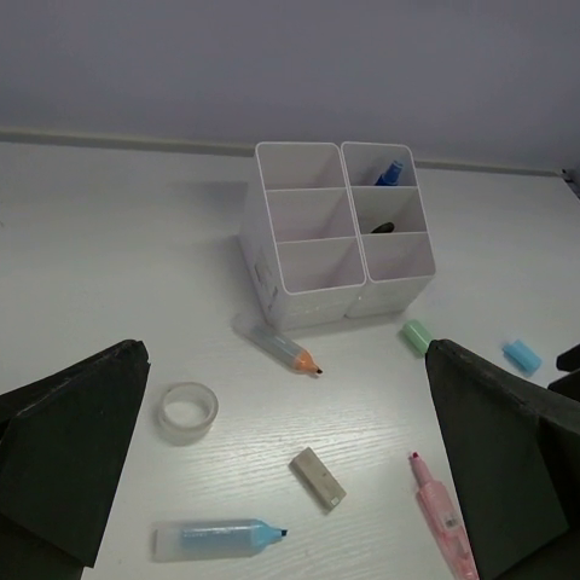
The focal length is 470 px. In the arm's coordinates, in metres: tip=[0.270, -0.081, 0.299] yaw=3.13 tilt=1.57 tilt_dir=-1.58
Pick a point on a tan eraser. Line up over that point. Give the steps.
Tan eraser: at (307, 465)
Where the gripper would land: (200, 540)
Error right in the picture ≈ 0.087 m
Error up in the picture ≈ 0.067 m
Picture right, in the arm's axes = (cos(yaw), sin(yaw)) = (cos(3.13), sin(3.13)) = (-1.000, 0.012)
Picture up, in the arm's axes = (-sin(yaw), cos(yaw)) = (-0.012, -1.000)
Move = error right × picture right + error up × picture up = 0.087 × (-1.000, 0.012) + 0.067 × (-0.012, -1.000) = (-0.088, -0.066) m
Goal = tip + move = (0.270, -0.081) + (-0.088, -0.066) = (0.182, -0.147) m
Distance to move = √((-0.088)² + (-0.066)²) = 0.110 m
Lined up before moving (within 0.02 m)? 0.110 ≥ 0.02, so no
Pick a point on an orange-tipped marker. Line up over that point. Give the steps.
Orange-tipped marker: at (278, 344)
Where the gripper would land: (200, 540)
Error right in the picture ≈ 0.056 m
Error up in the picture ≈ 0.187 m
Picture right, in the arm's axes = (cos(yaw), sin(yaw)) = (cos(3.13), sin(3.13)) = (-1.000, 0.012)
Picture up, in the arm's axes = (-sin(yaw), cos(yaw)) = (-0.012, -1.000)
Move = error right × picture right + error up × picture up = 0.056 × (-1.000, 0.012) + 0.187 × (-0.012, -1.000) = (-0.058, -0.186) m
Goal = tip + move = (0.270, -0.081) + (-0.058, -0.186) = (0.212, -0.267) m
Distance to move = √((-0.058)² + (-0.186)²) = 0.195 m
Lined up before moving (within 0.02 m)? 0.195 ≥ 0.02, so no
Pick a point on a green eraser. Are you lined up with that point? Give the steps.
Green eraser: at (417, 335)
Where the gripper would land: (200, 540)
Error right in the picture ≈ 0.216 m
Error up in the picture ≈ 0.224 m
Picture right, in the arm's axes = (cos(yaw), sin(yaw)) = (cos(3.13), sin(3.13)) = (-1.000, 0.012)
Picture up, in the arm's axes = (-sin(yaw), cos(yaw)) = (-0.012, -1.000)
Move = error right × picture right + error up × picture up = 0.216 × (-1.000, 0.012) + 0.224 × (-0.012, -1.000) = (-0.219, -0.221) m
Goal = tip + move = (0.270, -0.081) + (-0.219, -0.221) = (0.051, -0.302) m
Distance to move = √((-0.219)² + (-0.221)²) = 0.311 m
Lined up (within 0.02 m)? 0.311 ≥ 0.02, so no
